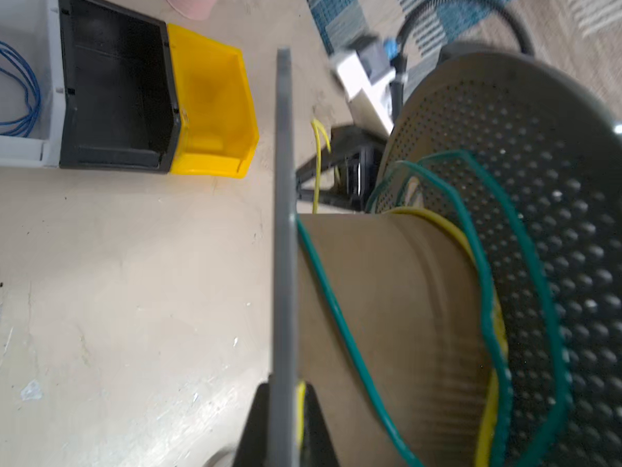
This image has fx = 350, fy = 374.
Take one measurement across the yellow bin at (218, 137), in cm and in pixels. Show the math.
Real size ≈ 18.4 cm
Edges: (211, 40), (215, 175)
Size in the image = √((215 - 211)² + (175 - 40)²) = 135 px
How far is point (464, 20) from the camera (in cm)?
71.4
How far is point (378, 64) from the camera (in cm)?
28.7
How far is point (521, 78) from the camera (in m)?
0.09
